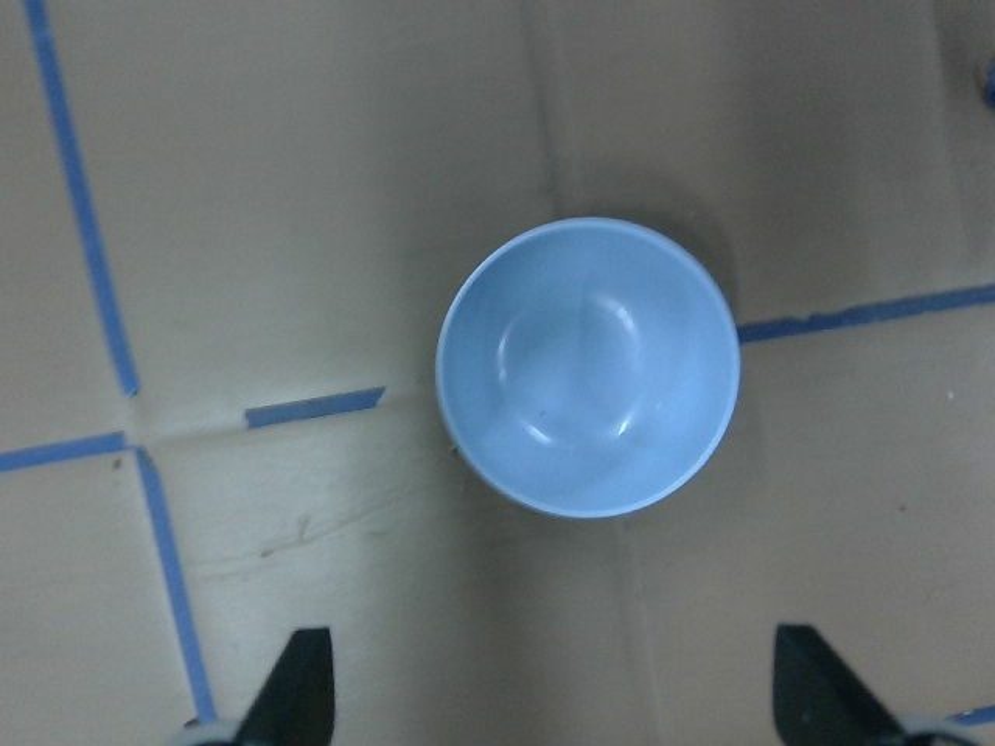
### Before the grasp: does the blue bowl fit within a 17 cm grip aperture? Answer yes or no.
yes

